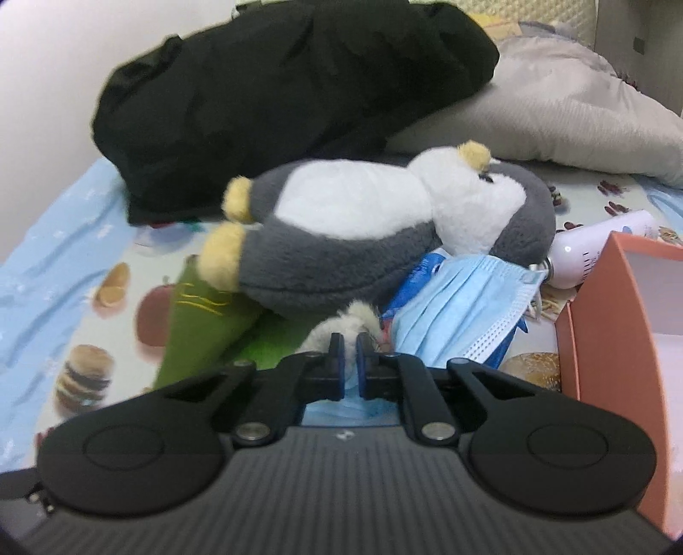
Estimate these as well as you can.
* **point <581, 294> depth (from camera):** 220 mm
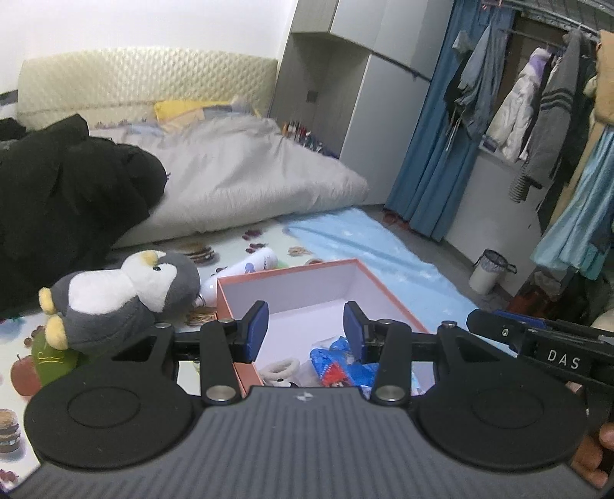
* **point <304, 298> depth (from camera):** 606 mm
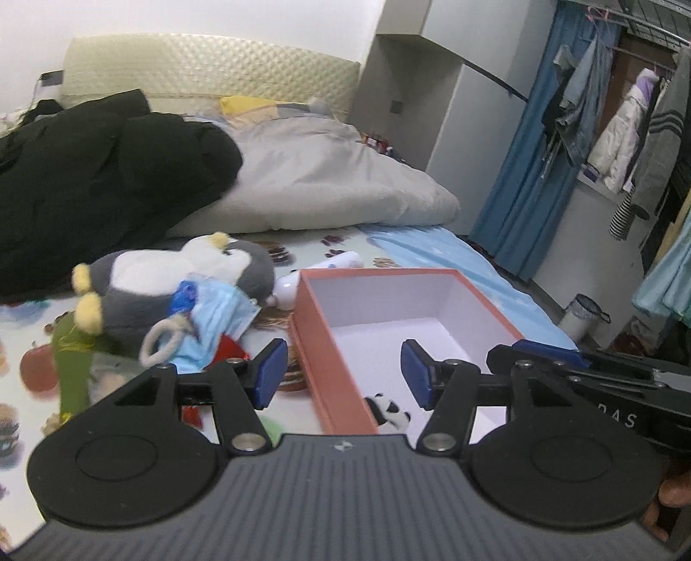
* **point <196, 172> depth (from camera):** 511 mm
